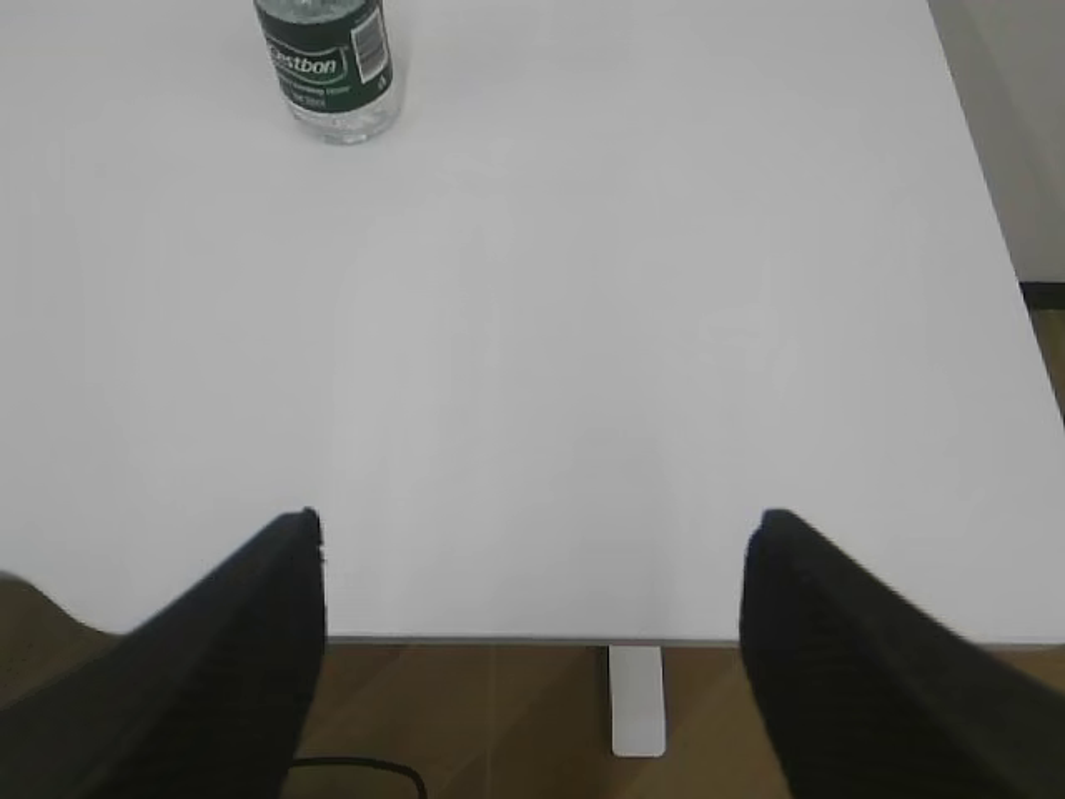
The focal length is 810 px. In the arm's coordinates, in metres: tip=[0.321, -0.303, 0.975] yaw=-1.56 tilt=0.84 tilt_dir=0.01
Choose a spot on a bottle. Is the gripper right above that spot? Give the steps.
Bottle: pixel (330, 54)
Spot straight below the gripper: (516, 711)
Offset right in the image ≈ -0.092 m
Offset up in the image ≈ 0.288 m
Image right, in the arm's axes = (cos(yaw), sin(yaw)) = (cos(-1.56), sin(-1.56)) = (0.011, -1.000)
Image up, in the arm's axes = (-sin(yaw), cos(yaw)) = (1.000, 0.011)
Move = offset right * image right + offset up * image up = -0.092 * (0.011, -1.000) + 0.288 * (1.000, 0.011) = (0.287, 0.095) m
Target = tip + move = (0.321, -0.303) + (0.287, 0.095) = (0.608, -0.208) m
Distance to move = sqrt(0.287^2 + 0.095^2) = 0.302 m
Lined up (within 0.02 m)? 0.302 >= 0.02, so no
